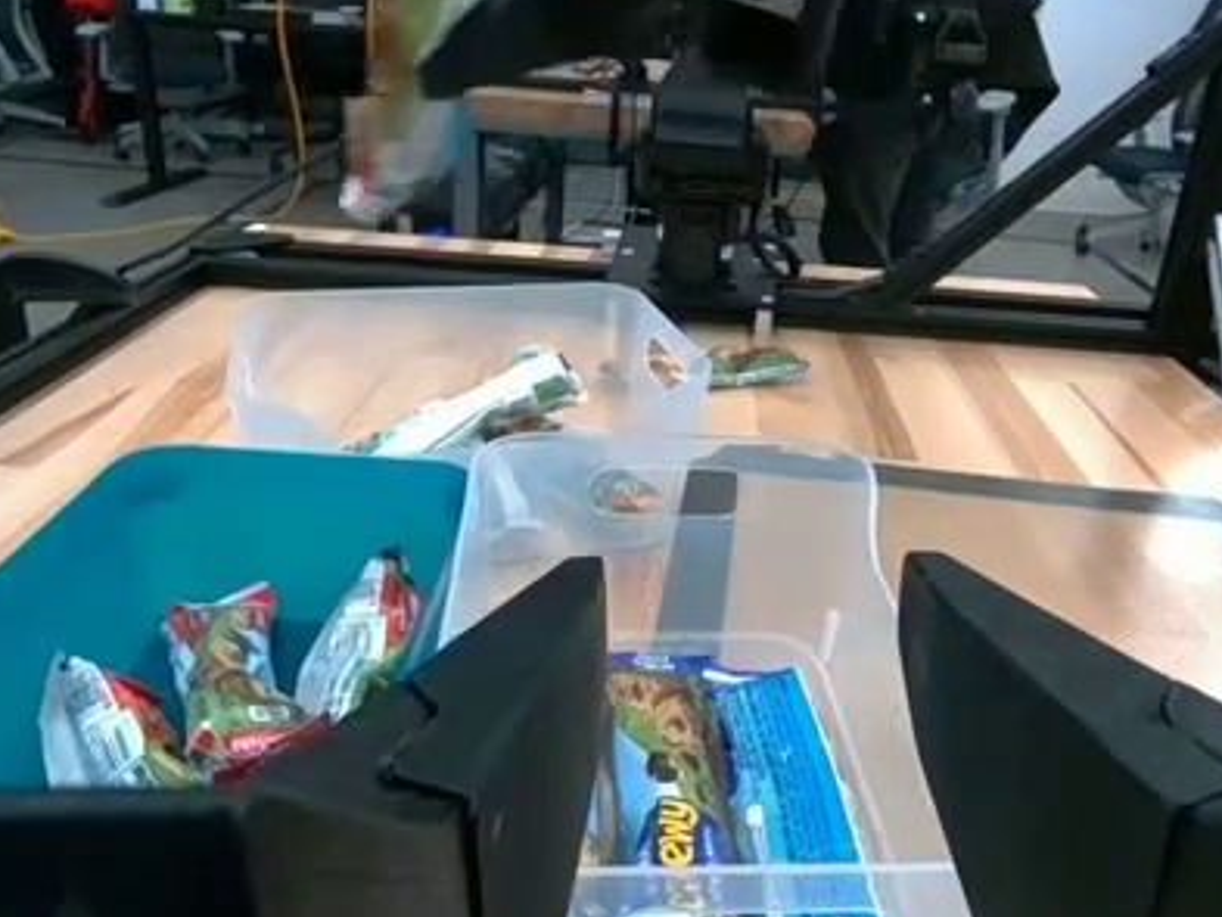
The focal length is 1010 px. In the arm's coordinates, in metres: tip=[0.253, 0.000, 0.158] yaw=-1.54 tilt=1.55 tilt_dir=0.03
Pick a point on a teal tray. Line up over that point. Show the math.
Teal tray: pixel (197, 523)
Where the gripper would land: below the picture
Error right in the picture ≈ -0.173 m
Error up in the picture ≈ 0.230 m
Picture right, in the arm's axes = (cos(yaw), sin(yaw)) = (cos(-1.54), sin(-1.54)) = (0.031, -1.000)
Picture up, in the arm's axes = (-sin(yaw), cos(yaw)) = (1.000, 0.031)
Move = error right × picture right + error up × picture up = -0.173 × (0.031, -1.000) + 0.230 × (1.000, 0.031) = (0.225, 0.180) m
New position = tip + move = (0.253, 0.000) + (0.225, 0.180) = (0.478, 0.180) m
Distance to move = √(0.225² + 0.180²) = 0.288 m
Lined up before moving (within 0.02 m)? 0.288 ≥ 0.02, so no
